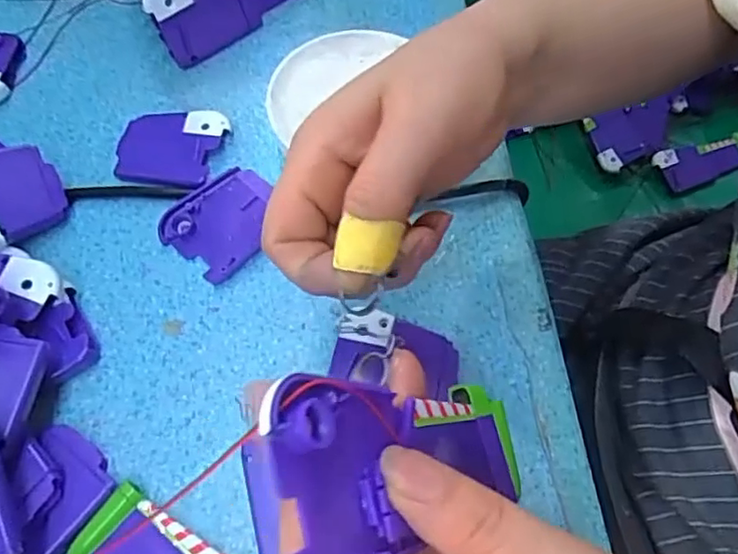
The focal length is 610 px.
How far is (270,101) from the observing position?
337 millimetres

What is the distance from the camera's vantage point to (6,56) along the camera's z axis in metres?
0.368

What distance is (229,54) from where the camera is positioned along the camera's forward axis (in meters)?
0.387

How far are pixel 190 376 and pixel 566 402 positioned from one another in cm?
18.5

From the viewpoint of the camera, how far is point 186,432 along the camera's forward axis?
0.955 ft

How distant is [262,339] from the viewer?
31.1 cm

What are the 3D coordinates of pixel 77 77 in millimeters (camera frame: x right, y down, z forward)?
(-183, -126, 377)

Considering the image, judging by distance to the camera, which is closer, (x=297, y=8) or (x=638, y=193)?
(x=297, y=8)

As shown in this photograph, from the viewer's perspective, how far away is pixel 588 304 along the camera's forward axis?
46.2 centimetres

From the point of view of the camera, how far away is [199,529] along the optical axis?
27.3 cm

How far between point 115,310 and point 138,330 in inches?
0.71

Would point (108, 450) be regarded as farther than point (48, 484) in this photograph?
Yes

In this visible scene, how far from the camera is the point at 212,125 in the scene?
13.95 inches

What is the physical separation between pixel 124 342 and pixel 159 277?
3.8 centimetres

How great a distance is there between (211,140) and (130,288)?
9.6cm

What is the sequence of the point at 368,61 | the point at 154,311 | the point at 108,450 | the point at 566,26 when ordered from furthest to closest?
the point at 368,61
the point at 154,311
the point at 108,450
the point at 566,26

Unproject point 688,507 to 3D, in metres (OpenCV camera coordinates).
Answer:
(0.157, 0.113, 0.304)

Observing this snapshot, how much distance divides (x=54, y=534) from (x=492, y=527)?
0.648ft

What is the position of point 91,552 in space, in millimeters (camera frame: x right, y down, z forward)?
(-118, 117, 262)

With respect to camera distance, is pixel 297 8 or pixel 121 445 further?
pixel 297 8

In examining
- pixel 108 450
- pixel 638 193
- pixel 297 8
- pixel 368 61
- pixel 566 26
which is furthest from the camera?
pixel 638 193

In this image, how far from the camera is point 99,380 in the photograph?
0.985 feet

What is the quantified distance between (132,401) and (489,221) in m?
0.209
